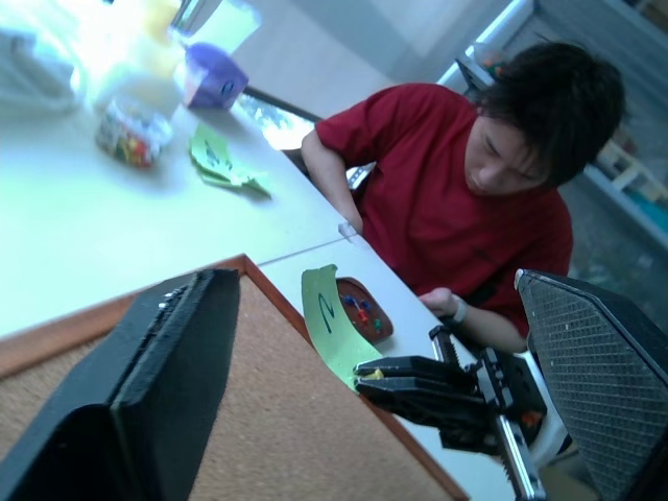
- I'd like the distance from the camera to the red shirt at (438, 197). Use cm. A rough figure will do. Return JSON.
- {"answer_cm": 82}
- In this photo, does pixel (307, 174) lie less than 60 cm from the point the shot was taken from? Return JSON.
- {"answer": false}
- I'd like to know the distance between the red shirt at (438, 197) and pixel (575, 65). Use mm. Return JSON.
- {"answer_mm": 317}
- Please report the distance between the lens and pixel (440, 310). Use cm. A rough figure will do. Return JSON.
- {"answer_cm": 78}
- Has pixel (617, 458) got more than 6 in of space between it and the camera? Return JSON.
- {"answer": false}
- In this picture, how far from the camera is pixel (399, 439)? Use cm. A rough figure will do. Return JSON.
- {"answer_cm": 36}
